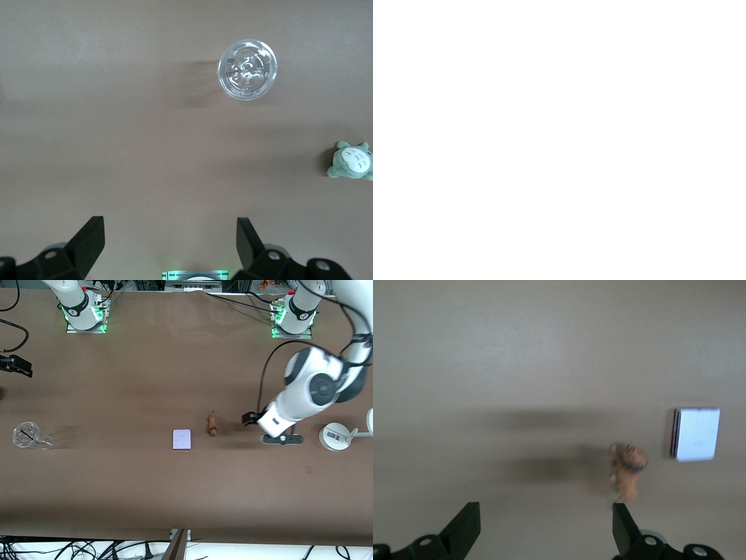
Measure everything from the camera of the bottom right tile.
Prompt: Looking at this photo, what's the depth of the lion at pixel x=628, y=476 (inches)? Leave out the unit.
Response: 13.1

Prompt: Is the phone at pixel x=697, y=433 less than 40 in out from the lens? Answer yes or no.
Response: Yes.

Prompt: Who is nearer to the camera, point x=512, y=454 or point x=697, y=488?
Response: point x=512, y=454

Prompt: How far does the camera sit from point x=402, y=540 (inches)? Leave out the unit.
Response: 13.5

Prompt: Quick one: depth of point x=383, y=312 (inches)? Leave out the unit.
Response: 11.3

Prompt: If I'm looking through this camera, how far away is point x=401, y=474 (inches)? Leave out the unit.
Response: 12.8

